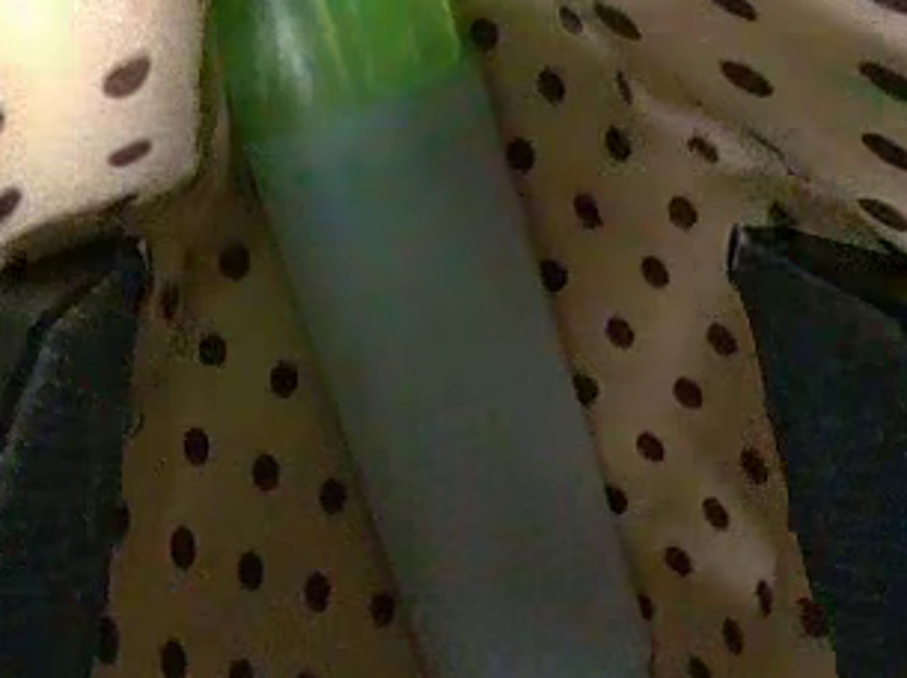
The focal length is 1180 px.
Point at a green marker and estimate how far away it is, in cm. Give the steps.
Location: (364, 269)
Endpoints: (292, 292), (520, 214)
Size in pixels = sqrt((520 - 292)^2 + (292 - 214)^2) = 241 px
Actual size ≈ 2.3 cm
Distance from the camera = focal length * actual size / size in pixels = 1180 * 2.3 / 241 = 11.3 cm
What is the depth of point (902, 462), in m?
0.075
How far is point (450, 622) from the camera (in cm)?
12.2
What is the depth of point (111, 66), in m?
0.080
